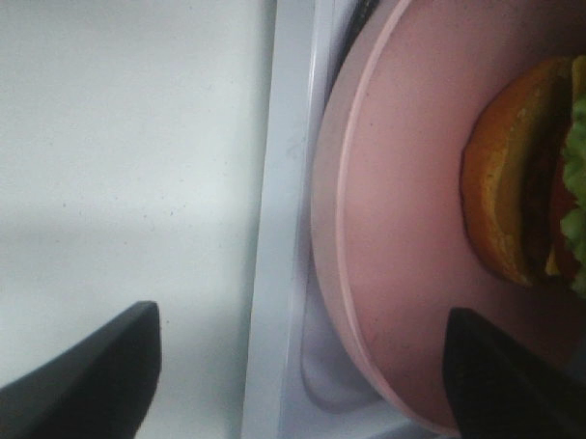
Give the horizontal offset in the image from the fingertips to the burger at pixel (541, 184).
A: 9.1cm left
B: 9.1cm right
B
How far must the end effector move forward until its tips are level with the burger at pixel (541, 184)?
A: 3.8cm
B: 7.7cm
B
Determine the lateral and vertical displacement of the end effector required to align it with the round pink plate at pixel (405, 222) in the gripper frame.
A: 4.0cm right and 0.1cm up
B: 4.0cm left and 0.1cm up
A
